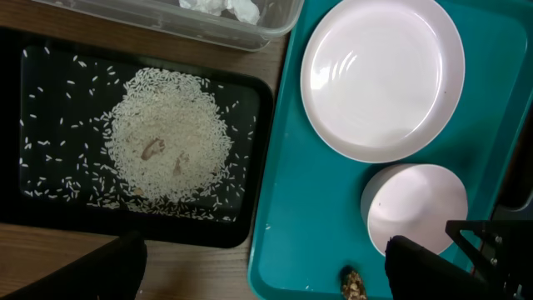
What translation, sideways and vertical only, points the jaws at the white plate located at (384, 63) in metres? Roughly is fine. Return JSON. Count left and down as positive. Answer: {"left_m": -0.13, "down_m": -0.03}
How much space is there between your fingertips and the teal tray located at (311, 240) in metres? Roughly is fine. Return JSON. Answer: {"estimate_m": 0.27}
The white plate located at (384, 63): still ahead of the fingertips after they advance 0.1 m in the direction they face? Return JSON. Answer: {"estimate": true}
